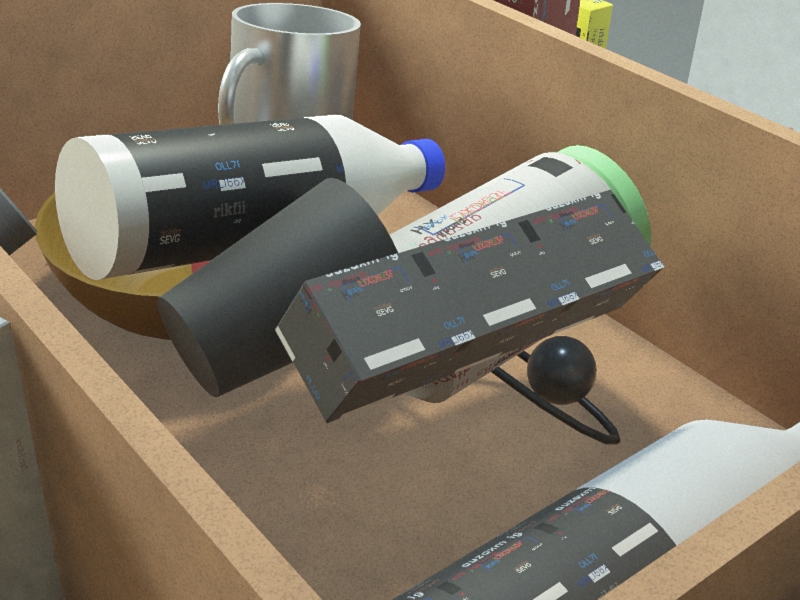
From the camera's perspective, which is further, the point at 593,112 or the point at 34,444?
the point at 593,112

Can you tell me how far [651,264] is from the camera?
51.4 cm

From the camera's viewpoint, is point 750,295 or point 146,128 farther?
point 146,128

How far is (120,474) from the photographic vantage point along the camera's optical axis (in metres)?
0.380

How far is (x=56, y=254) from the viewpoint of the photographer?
0.679m

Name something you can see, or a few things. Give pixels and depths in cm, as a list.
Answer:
- ball (561, 370): 61.0 cm
- bottle (216, 185): 51.6 cm

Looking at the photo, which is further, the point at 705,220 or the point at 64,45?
the point at 64,45

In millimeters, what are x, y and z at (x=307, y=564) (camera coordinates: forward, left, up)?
(539, 46, -130)

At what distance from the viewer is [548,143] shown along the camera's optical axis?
720mm

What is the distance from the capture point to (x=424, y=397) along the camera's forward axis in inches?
22.05

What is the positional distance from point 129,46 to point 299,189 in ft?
0.994

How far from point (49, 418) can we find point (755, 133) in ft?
1.282

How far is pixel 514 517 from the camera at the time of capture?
57.2 centimetres

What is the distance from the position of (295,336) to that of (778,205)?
29.6cm

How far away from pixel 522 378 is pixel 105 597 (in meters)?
0.300

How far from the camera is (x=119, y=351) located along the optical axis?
673mm

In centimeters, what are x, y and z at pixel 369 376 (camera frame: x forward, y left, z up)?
(41.8, 1.2, -2.9)

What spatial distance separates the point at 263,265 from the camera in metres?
0.484
